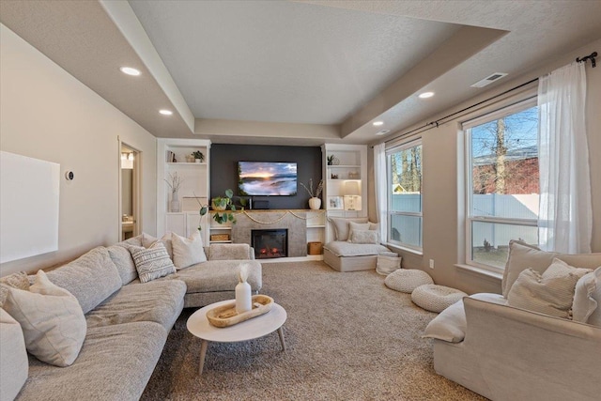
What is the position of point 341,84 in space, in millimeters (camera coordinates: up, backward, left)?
(1462, -3453, -517)

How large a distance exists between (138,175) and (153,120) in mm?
967

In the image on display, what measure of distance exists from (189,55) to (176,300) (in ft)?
7.60

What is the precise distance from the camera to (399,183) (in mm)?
4953

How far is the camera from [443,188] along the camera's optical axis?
3.69 meters

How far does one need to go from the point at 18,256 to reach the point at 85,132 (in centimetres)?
138

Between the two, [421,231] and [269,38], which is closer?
[269,38]

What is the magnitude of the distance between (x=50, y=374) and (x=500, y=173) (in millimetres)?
3995

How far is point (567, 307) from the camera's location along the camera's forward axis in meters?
1.58

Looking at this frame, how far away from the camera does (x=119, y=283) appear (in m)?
2.41

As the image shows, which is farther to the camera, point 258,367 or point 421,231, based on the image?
point 421,231

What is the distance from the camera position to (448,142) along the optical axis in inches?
141

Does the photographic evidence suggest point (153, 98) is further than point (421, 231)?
No

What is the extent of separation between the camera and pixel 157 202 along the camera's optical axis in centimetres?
505

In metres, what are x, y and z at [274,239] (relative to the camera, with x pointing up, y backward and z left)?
(-0.82, -5.70, 0.54)

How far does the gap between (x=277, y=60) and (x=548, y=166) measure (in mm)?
2671

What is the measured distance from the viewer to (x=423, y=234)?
13.5 feet

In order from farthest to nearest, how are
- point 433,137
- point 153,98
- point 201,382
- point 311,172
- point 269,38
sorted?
1. point 311,172
2. point 433,137
3. point 153,98
4. point 269,38
5. point 201,382

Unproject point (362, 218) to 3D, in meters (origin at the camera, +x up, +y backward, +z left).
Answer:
(-0.37, -5.70, -1.29)

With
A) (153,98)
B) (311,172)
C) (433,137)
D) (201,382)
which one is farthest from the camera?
(311,172)

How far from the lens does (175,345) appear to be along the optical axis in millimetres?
2348

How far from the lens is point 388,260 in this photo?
4.56 m

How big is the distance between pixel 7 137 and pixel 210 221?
371cm
